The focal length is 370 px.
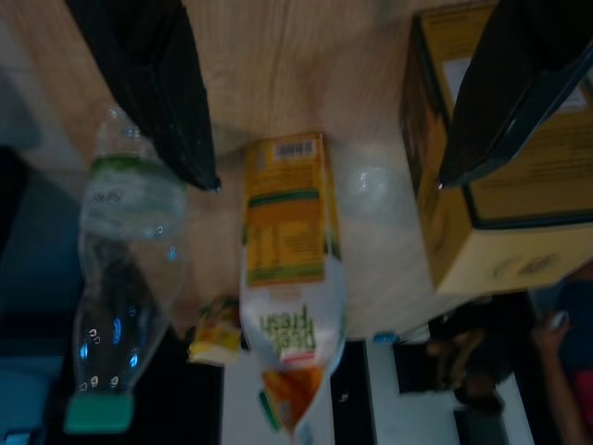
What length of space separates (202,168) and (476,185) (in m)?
0.131

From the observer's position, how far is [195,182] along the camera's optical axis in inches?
4.06

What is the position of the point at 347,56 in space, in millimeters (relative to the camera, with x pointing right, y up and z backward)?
(35, 114, -243)

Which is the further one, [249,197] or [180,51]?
[249,197]

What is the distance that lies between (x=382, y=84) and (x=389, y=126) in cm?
4.8

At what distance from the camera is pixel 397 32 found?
0.230 meters

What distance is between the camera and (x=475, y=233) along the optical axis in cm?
16.7

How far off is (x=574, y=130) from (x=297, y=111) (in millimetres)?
177

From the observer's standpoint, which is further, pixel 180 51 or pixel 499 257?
pixel 499 257

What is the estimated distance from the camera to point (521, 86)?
0.231 feet

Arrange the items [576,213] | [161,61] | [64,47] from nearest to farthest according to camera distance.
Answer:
1. [161,61]
2. [576,213]
3. [64,47]

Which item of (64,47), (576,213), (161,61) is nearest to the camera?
(161,61)

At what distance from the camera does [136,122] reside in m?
0.077

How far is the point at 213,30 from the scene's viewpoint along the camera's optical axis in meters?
0.218

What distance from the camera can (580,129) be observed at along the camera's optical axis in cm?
17.2

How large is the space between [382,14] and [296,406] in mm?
252

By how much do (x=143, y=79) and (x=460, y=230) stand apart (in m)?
0.161

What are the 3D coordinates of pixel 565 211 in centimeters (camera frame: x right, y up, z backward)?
(11.8, 0.7, -15.9)

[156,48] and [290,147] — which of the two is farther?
[290,147]

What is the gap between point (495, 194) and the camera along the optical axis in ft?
0.550

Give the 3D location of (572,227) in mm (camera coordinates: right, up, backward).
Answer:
(123, 0, -161)

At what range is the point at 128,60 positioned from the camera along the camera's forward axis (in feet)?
0.204
